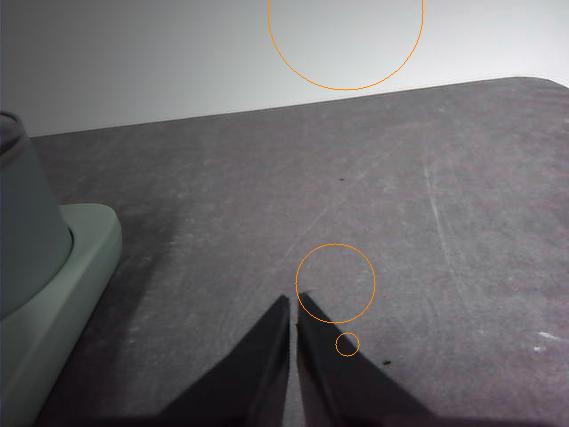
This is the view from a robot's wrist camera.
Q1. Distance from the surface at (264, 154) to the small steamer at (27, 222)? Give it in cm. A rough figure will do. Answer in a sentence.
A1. The estimated distance from the surface at (264, 154) to the small steamer at (27, 222) is 33 centimetres.

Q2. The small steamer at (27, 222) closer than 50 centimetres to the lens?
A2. yes

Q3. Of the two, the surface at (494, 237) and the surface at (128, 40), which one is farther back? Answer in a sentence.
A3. Depth comparison of the surface at (494, 237) and the surface at (128, 40): the farther is the surface at (128, 40).

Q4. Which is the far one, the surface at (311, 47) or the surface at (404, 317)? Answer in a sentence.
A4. Of the surface at (311, 47) and the surface at (404, 317), the one sitting further away is the surface at (311, 47).

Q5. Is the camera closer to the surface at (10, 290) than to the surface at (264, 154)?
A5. yes

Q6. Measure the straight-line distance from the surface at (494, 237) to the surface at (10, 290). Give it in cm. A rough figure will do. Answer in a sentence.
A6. The straight-line distance between the surface at (494, 237) and the surface at (10, 290) is 36 centimetres.

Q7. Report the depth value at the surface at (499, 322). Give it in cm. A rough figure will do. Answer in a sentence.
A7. Measured from the camera, the surface at (499, 322) is 27 centimetres away.

